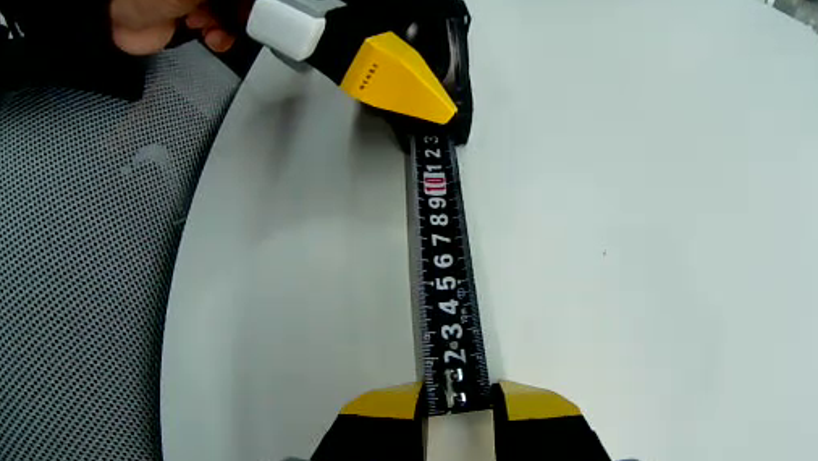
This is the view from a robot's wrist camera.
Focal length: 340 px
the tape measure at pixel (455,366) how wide 2.2 centimetres
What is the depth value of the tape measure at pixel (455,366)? 11.1 centimetres
